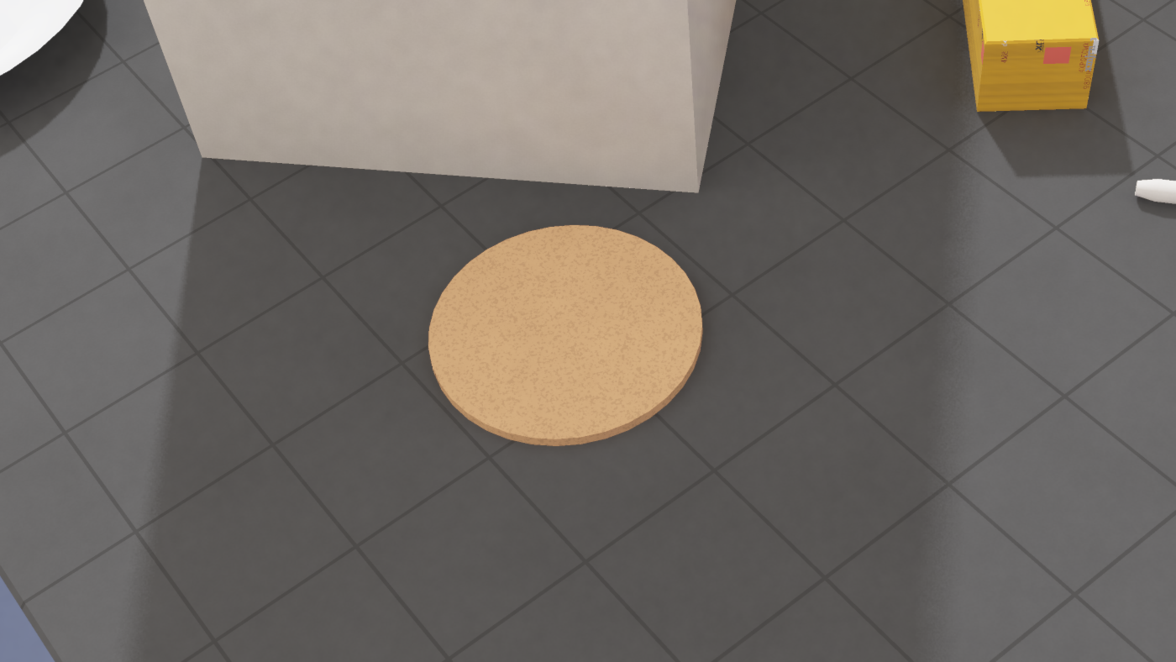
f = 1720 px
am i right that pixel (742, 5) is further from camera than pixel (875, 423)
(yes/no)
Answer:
yes
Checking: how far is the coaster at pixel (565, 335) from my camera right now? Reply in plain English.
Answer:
60.6cm.
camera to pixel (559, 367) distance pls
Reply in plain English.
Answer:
Estimated at 59.7cm.
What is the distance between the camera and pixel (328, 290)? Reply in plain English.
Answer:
Roughly 63.5cm.
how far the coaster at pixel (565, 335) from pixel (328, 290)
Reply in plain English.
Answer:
The distance is about 9.4cm.
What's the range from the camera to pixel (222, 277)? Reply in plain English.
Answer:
Estimated at 64.4cm.
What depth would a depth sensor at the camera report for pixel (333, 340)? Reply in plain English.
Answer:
Its depth is about 62.0cm.
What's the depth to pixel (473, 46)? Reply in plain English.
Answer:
Maybe 61.1cm.
